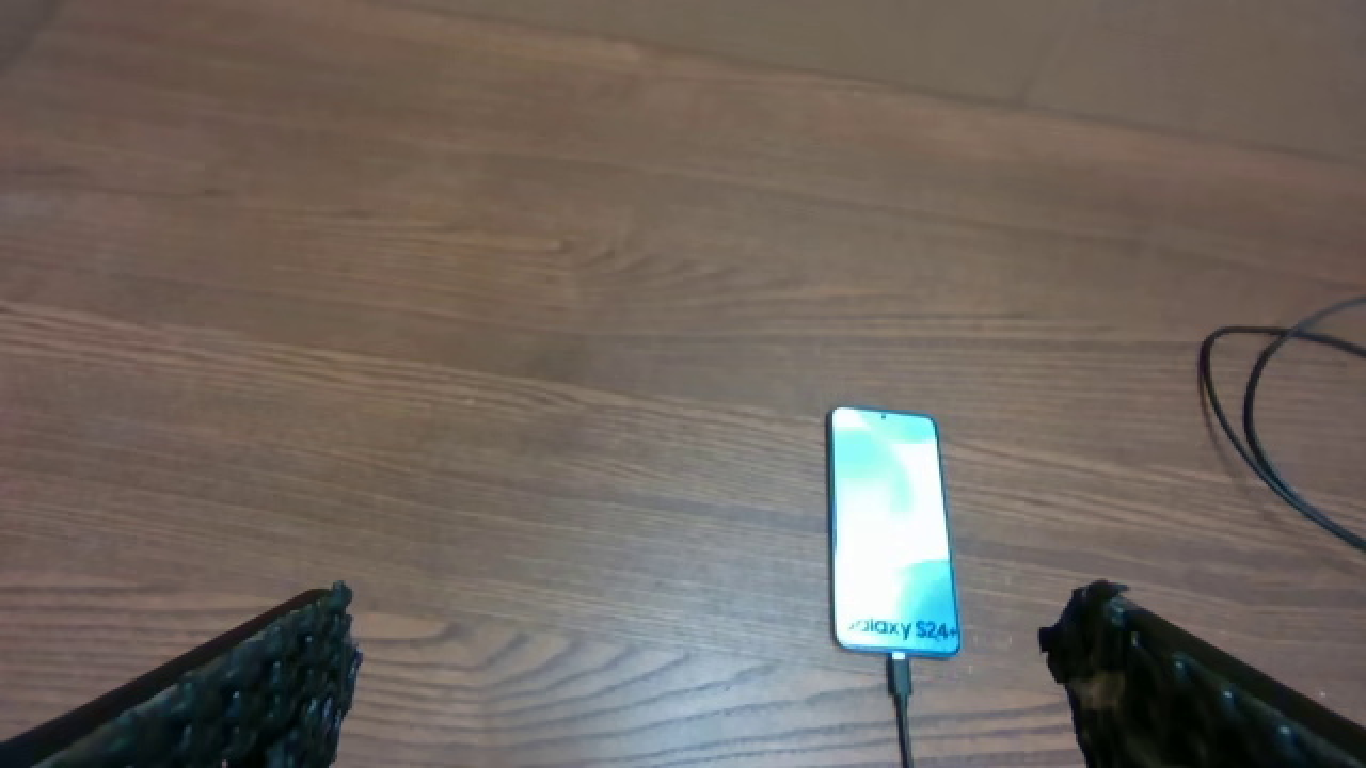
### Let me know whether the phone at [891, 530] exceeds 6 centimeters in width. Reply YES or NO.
YES.

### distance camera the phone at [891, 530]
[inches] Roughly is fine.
Around 17 inches.

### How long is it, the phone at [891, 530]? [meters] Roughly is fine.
Around 0.15 meters.

